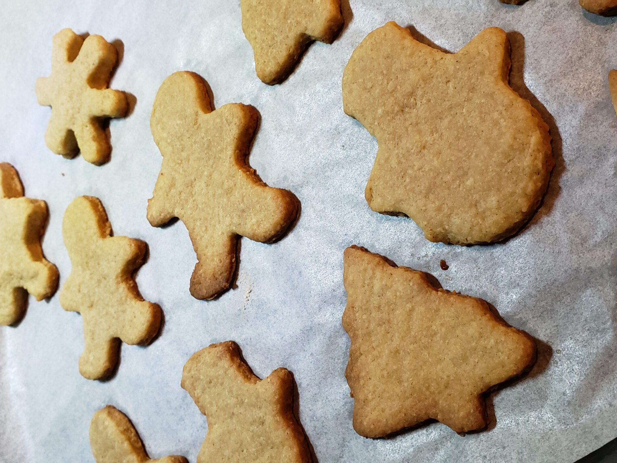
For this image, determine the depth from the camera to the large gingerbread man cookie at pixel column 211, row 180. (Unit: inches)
about 10.7 in
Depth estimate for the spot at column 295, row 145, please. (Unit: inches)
about 10.3 in
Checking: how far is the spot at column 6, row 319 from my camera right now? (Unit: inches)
about 13.1 in
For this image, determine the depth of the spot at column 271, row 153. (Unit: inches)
about 10.5 in
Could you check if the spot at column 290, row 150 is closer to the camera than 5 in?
no
